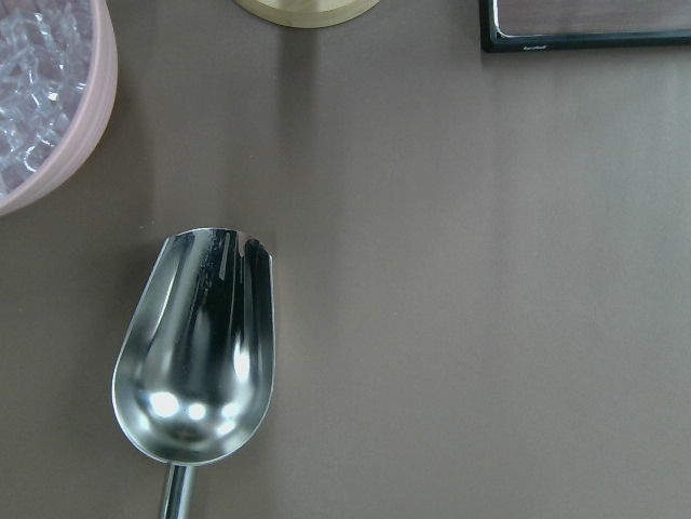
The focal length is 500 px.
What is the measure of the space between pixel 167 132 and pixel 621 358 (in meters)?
0.358

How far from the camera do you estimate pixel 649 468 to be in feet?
1.187

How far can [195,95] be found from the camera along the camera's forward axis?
34.4cm

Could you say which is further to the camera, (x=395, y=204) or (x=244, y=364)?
(x=395, y=204)

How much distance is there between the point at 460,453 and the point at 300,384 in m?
0.125

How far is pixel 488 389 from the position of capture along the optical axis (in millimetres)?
356

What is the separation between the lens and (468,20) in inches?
13.73

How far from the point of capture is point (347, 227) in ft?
1.148

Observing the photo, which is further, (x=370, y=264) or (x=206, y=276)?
(x=370, y=264)

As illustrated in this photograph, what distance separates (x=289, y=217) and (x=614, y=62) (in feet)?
0.837

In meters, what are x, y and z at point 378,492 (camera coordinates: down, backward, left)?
(0.167, -0.355, -0.022)

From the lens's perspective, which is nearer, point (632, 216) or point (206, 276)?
point (206, 276)

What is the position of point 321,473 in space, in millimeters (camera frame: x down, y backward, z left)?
(152, -353, 18)

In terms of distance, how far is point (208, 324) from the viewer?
32.4cm

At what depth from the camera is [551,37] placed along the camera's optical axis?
0.341 meters

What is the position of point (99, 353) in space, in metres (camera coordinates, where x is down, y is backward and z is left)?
(0.066, -0.346, 0.171)

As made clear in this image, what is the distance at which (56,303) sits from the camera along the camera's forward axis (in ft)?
1.128

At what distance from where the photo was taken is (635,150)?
1.165 ft

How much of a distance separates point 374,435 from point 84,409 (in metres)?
0.203

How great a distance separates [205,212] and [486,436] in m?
0.254

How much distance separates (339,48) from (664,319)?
302 mm
